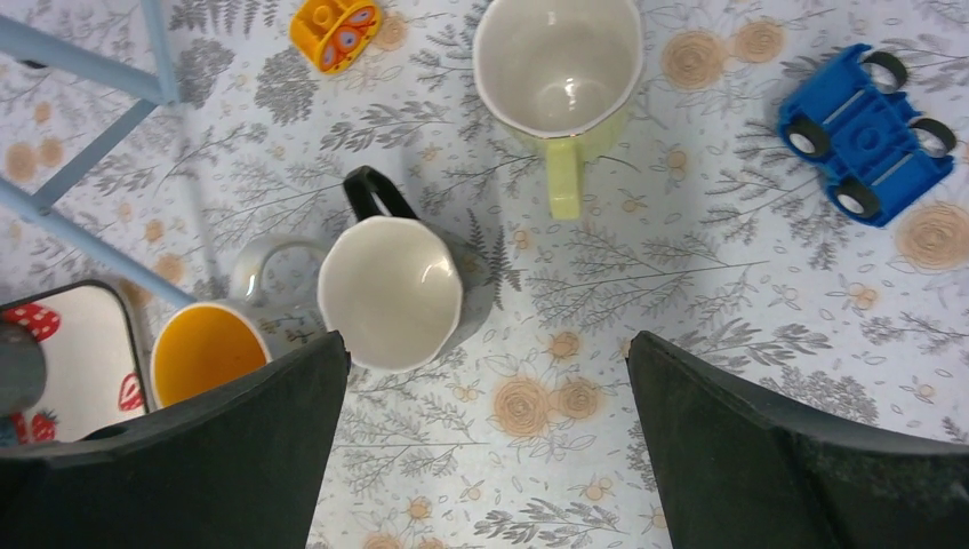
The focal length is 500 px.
Input: How far across, left or right, is the black handle from the jaws (cm)?
Output: The lateral move that lines the hand up with the black handle is 6.9 cm to the left.
Input: Lateral shift needed to align the end effector with the blue toy car (cm)?
Output: Compared with the fingertips, the blue toy car sits off to the side by 20.5 cm to the right.
Input: Relative to where the hand is now, is the orange-lined mug at pixel x=223, y=337 left or right?
Output: Relative to my fingers, the orange-lined mug at pixel x=223, y=337 is on my left.
Input: how far is the black handle in front of gripper along the direction its pointing
Use cm.
Output: In the gripper's forward direction, the gap from the tips to the black handle measures 13.8 cm.
Input: Looking down the gripper's axis, how far ahead of the tips is the orange-lined mug at pixel x=223, y=337 (cm)?
Output: The axial distance from the jaws to the orange-lined mug at pixel x=223, y=337 is 9.9 cm.
